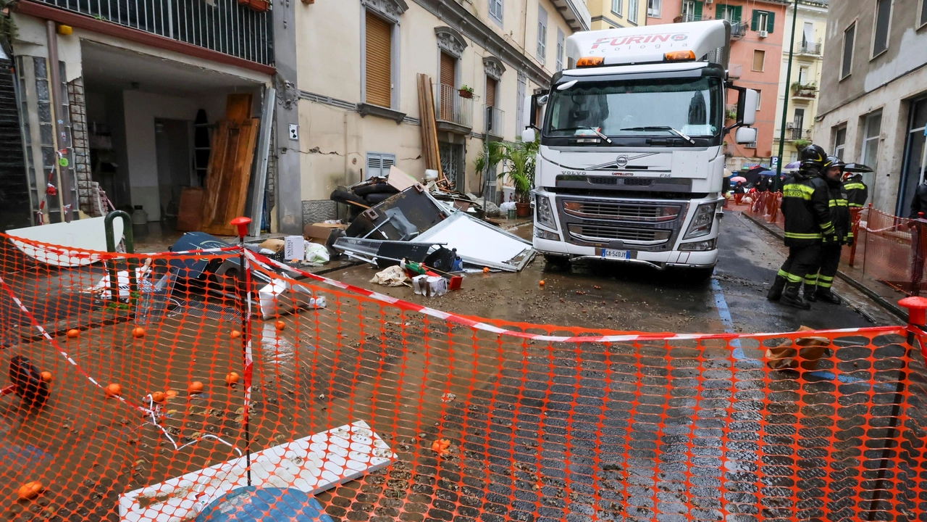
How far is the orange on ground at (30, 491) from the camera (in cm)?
251.2
